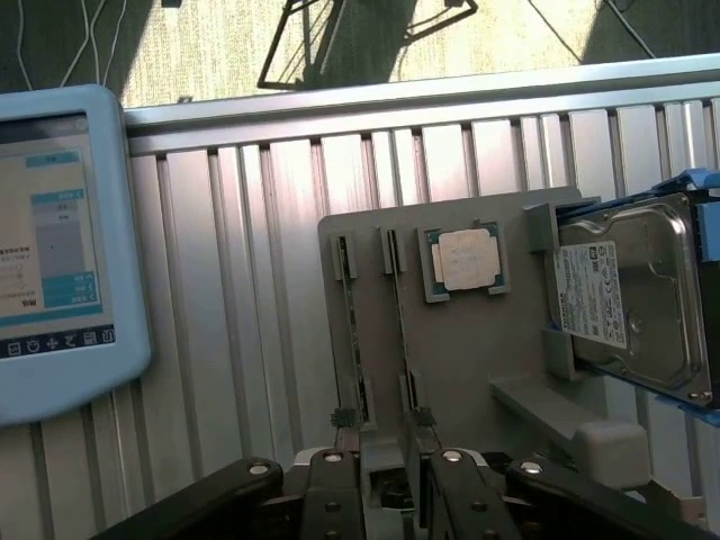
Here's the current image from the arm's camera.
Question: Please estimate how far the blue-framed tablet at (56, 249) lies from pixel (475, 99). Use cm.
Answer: 33.0 centimetres

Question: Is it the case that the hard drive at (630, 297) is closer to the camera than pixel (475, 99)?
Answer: yes

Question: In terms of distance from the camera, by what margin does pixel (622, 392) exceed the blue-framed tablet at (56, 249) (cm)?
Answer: 4.7 centimetres

